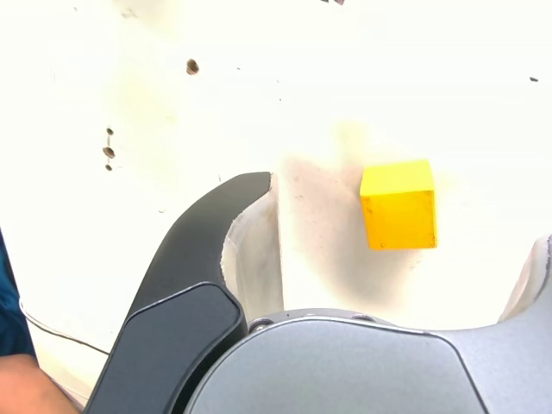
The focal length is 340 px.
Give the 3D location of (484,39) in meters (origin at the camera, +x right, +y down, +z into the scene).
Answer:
(0.109, -0.087, 0.173)

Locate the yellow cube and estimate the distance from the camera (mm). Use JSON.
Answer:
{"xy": [398, 204], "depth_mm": 193}

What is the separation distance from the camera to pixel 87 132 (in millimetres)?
285

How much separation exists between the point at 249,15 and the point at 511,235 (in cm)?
21.9

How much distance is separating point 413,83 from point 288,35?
3.09 inches

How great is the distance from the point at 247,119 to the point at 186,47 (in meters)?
0.061

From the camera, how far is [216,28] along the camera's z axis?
21.0 centimetres

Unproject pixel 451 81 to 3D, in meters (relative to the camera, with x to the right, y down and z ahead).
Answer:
(0.100, -0.070, 0.187)

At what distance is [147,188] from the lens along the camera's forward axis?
29.9cm

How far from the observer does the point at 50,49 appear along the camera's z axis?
25.3 centimetres

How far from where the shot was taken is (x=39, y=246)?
0.401 metres

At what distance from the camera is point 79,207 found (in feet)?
1.119

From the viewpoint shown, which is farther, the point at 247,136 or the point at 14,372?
the point at 14,372

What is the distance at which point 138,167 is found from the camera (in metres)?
0.289

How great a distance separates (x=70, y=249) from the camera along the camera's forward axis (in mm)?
385

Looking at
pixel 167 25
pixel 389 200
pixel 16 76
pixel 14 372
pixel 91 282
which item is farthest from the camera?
pixel 14 372

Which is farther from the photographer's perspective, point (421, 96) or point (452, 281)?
point (452, 281)

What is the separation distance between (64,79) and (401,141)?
0.849 feet
